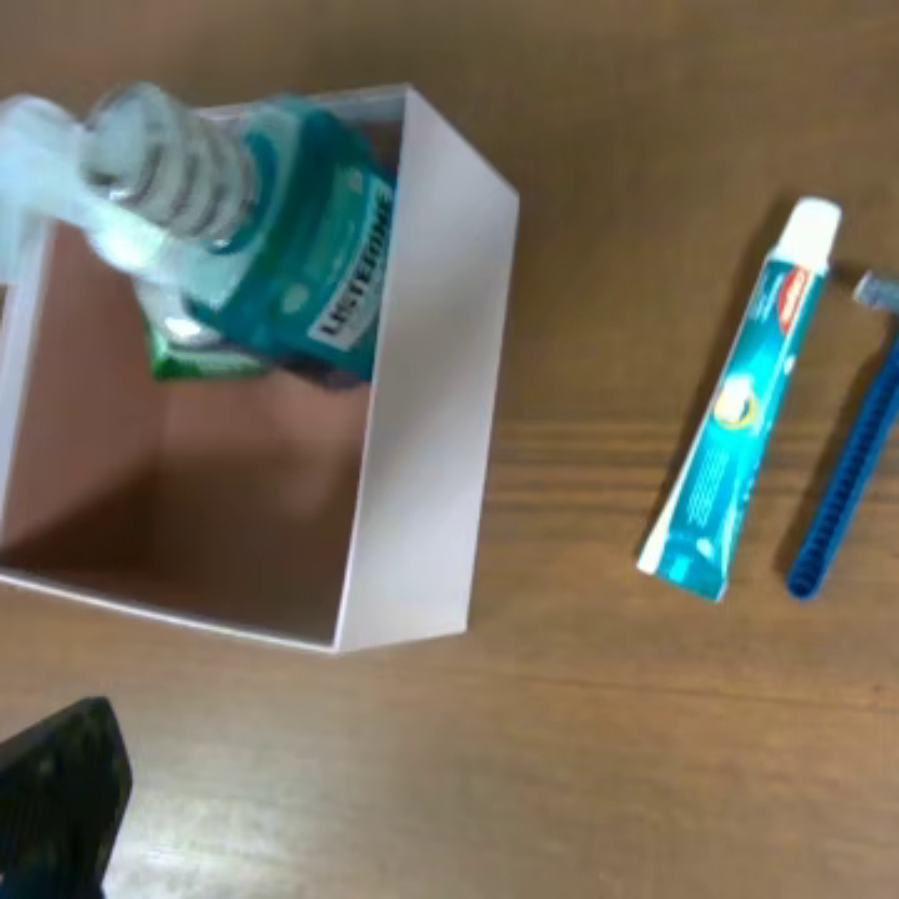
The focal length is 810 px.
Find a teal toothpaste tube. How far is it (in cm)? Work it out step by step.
Position in the image: (695, 538)
Edge pixels: (678, 584), (807, 198)
Size in the image = sqrt((807 - 678)^2 + (584 - 198)^2) = 407 px
Physical size ≈ 14.8 cm
Depth = focal length * physical size / size in the image = 810 * 14.8 / 407 = 29.5 cm
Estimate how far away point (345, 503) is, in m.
0.380
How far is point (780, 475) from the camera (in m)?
0.302
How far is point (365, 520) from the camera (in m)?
0.266
